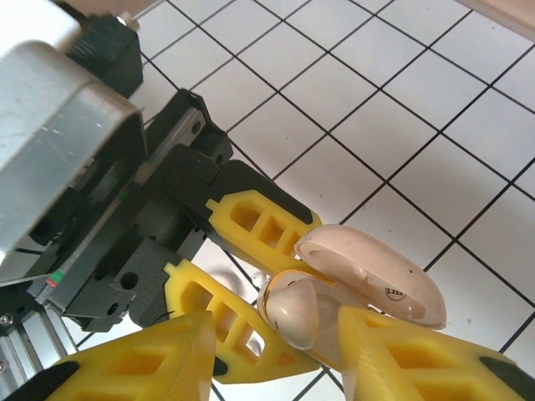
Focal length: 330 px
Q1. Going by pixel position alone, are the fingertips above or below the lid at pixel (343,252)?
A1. The fingertips appear below the lid at pixel (343,252) in the image.

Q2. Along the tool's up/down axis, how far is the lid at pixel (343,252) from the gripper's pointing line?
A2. 0.6 in up in the wrist view.

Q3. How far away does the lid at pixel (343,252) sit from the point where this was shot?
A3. That's 3.9 in.

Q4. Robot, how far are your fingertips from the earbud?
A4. About 0.4 in from the earbud.

